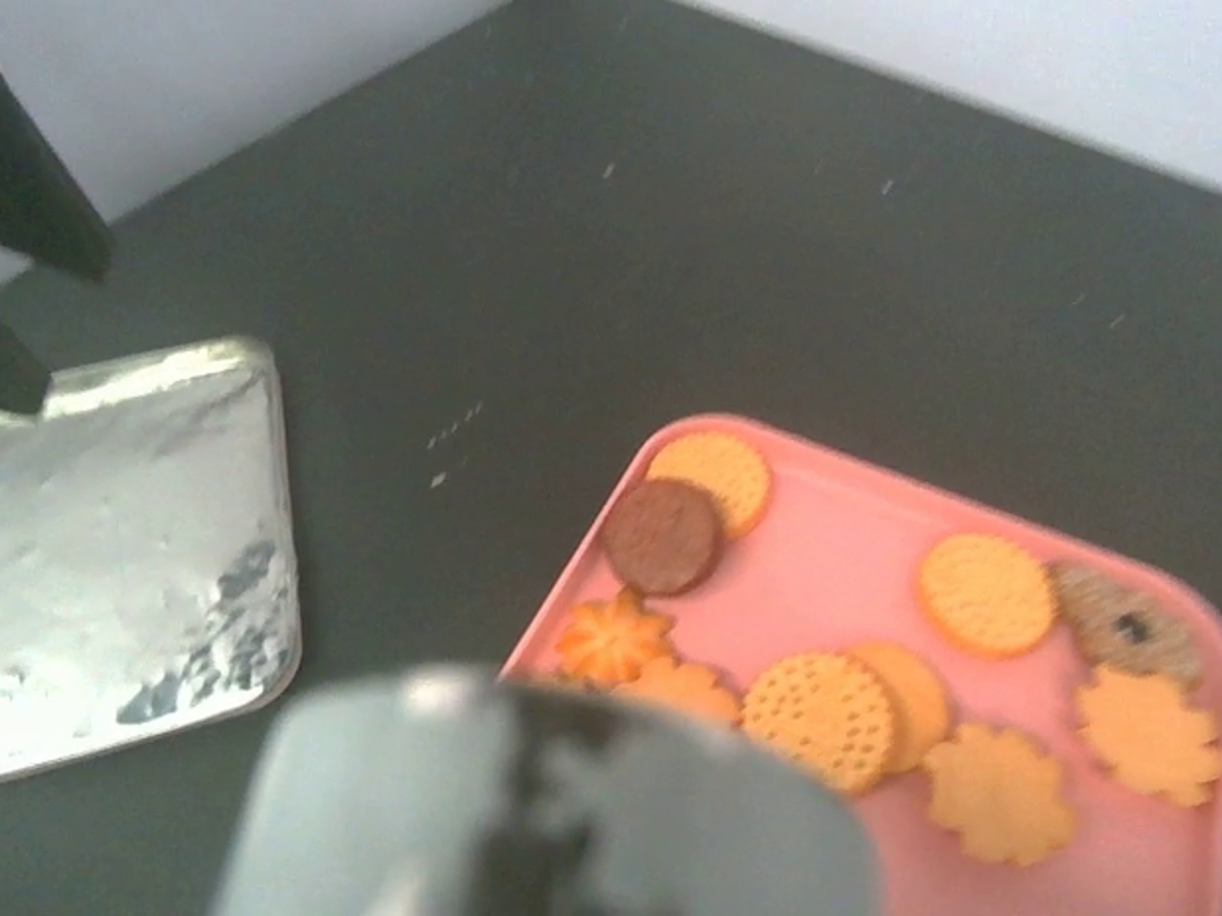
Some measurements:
If someone looked at this image through the back of the sheet, on which side of the orange cookie at [993, 772] would they see the dark brown cookie at [662, 532], right or left?

Right.

After swapping the dark brown cookie at [662, 532] with the orange cookie at [993, 772], is the orange cookie at [993, 772] on the left or right side of the dark brown cookie at [662, 532], as seen by the camera?

Left.

Which edge of the photo, left or right, is the pink tray at [808, 589] nearer to?

Right.

If detections are sorted by top-left-origin y in ascending order, which comes first, the orange cookie at [993, 772] or the dark brown cookie at [662, 532]?

The dark brown cookie.

In a NumPy image array indexed as img[row, col] with row 0 at the top, is the row index of the orange cookie at [993, 772] smaller than that of the dark brown cookie at [662, 532]?

No.

